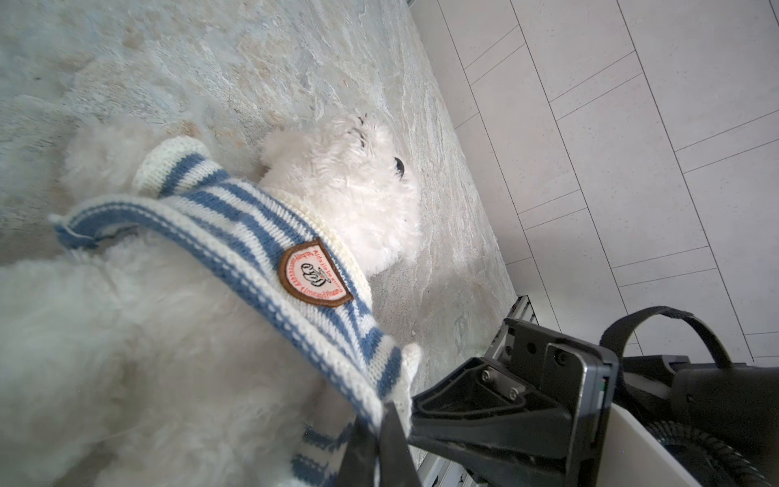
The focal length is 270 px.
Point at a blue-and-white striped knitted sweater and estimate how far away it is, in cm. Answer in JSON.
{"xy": [233, 224], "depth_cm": 10.8}
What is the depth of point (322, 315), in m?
0.099
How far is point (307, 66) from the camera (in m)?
0.304
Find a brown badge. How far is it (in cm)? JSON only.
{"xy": [309, 276], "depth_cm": 10.9}
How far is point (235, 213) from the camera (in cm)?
11.3
